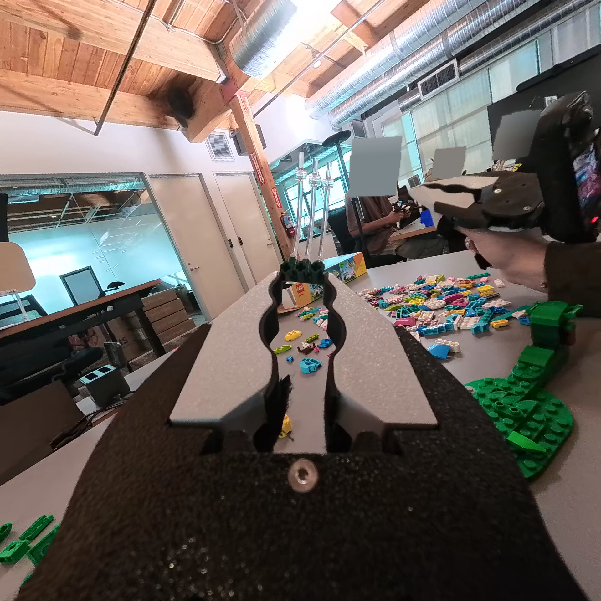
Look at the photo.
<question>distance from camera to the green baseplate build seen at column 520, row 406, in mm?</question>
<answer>Approx. 160 mm</answer>
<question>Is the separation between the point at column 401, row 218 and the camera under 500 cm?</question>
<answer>Yes</answer>
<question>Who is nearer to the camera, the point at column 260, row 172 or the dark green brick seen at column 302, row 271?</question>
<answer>The dark green brick seen at column 302, row 271</answer>
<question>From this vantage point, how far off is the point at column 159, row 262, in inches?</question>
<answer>Approx. 150 in</answer>
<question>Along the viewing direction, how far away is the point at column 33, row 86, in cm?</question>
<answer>Approx. 281 cm</answer>
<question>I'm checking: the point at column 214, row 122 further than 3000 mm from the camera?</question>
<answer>Yes</answer>
